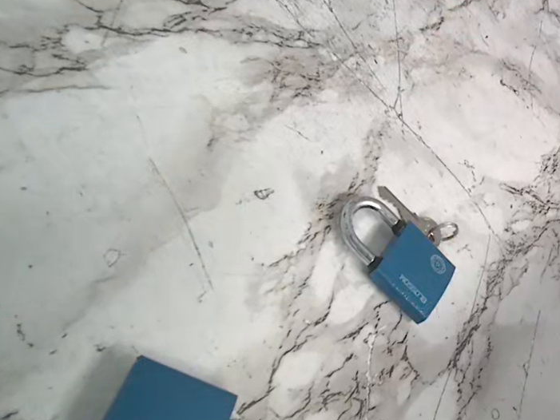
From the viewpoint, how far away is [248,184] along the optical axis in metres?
0.257

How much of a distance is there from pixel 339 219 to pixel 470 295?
0.272 ft

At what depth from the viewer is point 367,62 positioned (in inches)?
12.48

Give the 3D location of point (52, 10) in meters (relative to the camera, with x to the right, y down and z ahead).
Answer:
(-0.080, -0.070, 0.257)

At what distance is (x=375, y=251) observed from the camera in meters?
0.267

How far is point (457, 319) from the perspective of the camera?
0.270 metres

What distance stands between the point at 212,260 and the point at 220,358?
0.037 m

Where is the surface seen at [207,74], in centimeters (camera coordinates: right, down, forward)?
(-2.8, -5.6, 27.2)

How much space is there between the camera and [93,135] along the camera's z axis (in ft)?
0.794

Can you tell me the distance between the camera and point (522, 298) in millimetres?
294

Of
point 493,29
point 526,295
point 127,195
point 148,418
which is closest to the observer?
point 148,418

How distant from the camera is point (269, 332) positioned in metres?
0.233

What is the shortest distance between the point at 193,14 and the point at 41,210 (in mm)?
110

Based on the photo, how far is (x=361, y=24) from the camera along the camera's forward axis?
326 millimetres

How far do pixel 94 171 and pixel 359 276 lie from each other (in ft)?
0.364

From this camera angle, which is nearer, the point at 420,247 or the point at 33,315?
the point at 33,315

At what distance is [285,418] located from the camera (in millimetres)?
221

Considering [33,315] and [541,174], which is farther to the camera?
[541,174]

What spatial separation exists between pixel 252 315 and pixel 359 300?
0.051 meters

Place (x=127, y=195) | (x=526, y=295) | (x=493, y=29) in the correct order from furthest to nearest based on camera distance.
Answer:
(x=493, y=29), (x=526, y=295), (x=127, y=195)

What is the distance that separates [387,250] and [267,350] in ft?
0.230

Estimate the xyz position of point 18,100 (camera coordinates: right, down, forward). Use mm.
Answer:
(-85, -35, 237)

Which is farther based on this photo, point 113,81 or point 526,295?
point 526,295
